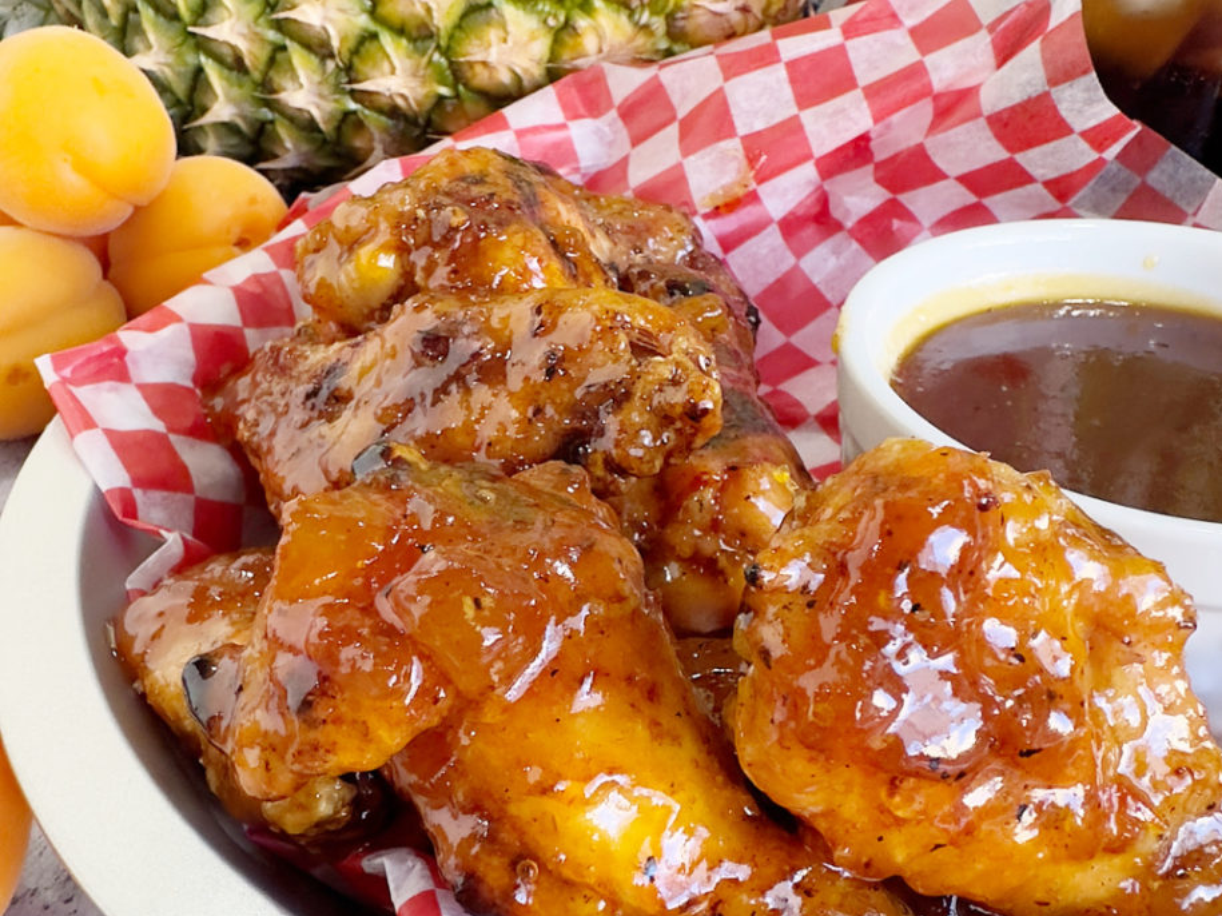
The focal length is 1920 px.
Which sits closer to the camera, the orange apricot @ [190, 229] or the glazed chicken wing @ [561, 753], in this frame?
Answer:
The glazed chicken wing.
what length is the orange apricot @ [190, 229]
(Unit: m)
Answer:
~0.038 m.
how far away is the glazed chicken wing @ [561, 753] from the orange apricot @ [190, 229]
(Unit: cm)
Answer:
~18.6 cm.
